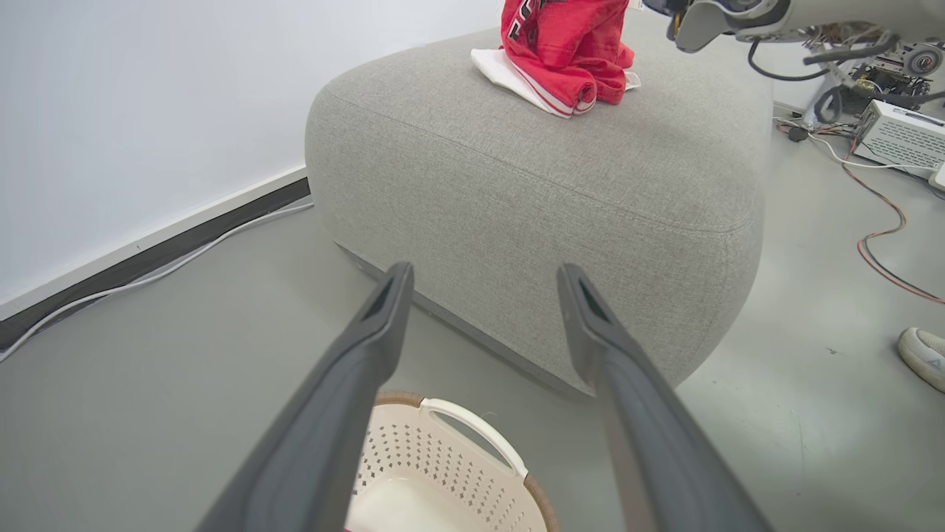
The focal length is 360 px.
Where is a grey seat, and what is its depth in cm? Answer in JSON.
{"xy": [483, 189], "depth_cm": 34.1}
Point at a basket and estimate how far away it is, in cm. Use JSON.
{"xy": [434, 485], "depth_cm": 39.8}
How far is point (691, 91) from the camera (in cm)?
43.2
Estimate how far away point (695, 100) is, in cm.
41.5
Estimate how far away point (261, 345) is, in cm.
51.4
